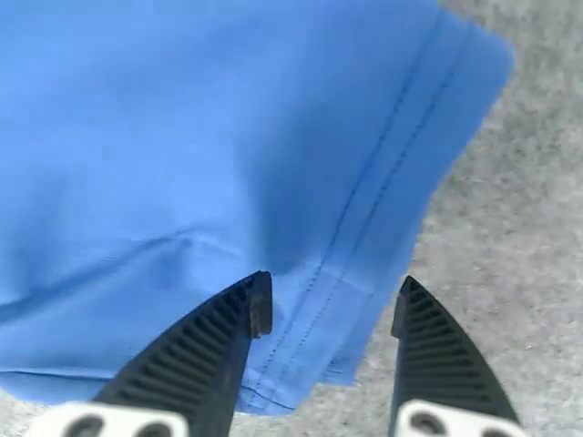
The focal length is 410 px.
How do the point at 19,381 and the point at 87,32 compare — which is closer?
the point at 87,32

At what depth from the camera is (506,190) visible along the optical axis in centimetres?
14.4

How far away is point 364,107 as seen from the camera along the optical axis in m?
0.128

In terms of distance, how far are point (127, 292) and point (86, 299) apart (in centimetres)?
1.6

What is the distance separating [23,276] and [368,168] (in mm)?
130

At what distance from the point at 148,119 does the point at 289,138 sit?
0.148 feet

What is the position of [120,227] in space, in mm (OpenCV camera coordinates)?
(-63, 3, 145)

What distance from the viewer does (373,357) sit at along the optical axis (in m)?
0.176

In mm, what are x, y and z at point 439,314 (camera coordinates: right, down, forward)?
(37, 25, 109)

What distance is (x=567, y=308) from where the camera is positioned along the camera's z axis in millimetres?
164

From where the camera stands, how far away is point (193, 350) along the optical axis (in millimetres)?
96

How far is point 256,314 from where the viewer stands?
0.122m

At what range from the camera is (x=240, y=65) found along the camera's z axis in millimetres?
124

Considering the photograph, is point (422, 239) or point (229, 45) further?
point (422, 239)

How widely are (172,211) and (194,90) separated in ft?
0.137

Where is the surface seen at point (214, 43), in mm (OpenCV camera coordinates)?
(-25, -52, 122)

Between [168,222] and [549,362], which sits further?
[549,362]

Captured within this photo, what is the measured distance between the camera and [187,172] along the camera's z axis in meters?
0.137

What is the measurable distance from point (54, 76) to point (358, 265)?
0.379ft

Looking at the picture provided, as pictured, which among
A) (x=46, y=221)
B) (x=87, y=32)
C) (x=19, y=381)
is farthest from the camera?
(x=19, y=381)

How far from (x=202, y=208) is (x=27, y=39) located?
72 millimetres

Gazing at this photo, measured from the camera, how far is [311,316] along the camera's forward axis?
155 mm

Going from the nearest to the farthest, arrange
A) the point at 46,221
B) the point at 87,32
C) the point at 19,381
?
the point at 87,32, the point at 46,221, the point at 19,381
